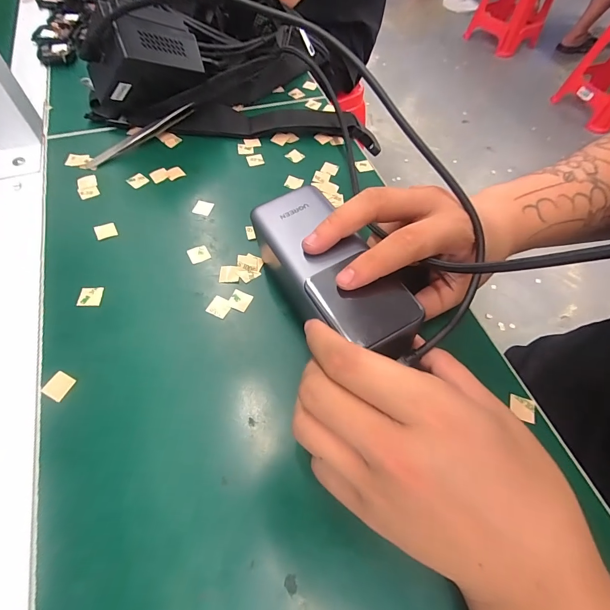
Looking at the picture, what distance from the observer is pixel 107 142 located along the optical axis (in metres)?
0.342

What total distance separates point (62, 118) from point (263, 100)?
21.1 cm

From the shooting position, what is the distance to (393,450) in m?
0.141

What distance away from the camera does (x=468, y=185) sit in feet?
4.838

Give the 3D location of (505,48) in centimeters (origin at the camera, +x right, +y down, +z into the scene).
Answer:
(121.2, -155.2, 206.5)

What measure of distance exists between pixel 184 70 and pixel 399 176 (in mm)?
1323

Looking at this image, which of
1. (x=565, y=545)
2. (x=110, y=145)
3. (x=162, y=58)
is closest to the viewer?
(x=565, y=545)

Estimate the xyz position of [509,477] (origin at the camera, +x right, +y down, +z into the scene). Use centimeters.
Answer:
(8.1, 6.8, 13.5)

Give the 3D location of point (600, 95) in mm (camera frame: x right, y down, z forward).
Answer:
(1519, -1077, 1753)

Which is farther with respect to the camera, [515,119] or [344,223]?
[515,119]

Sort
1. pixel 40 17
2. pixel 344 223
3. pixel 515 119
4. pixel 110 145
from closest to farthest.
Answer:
pixel 344 223
pixel 110 145
pixel 40 17
pixel 515 119

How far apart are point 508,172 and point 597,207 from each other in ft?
5.014

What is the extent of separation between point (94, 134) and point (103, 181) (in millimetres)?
77

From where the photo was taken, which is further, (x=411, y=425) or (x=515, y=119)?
(x=515, y=119)

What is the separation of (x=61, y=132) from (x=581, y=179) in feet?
1.561

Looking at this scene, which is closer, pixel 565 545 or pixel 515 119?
pixel 565 545

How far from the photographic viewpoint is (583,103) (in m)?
1.836

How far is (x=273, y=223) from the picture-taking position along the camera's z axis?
0.228 meters

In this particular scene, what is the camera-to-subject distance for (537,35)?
2.061 meters

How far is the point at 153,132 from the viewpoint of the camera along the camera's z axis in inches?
13.32

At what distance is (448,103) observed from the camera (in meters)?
1.809

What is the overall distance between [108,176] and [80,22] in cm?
31.1

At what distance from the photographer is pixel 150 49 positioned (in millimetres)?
282
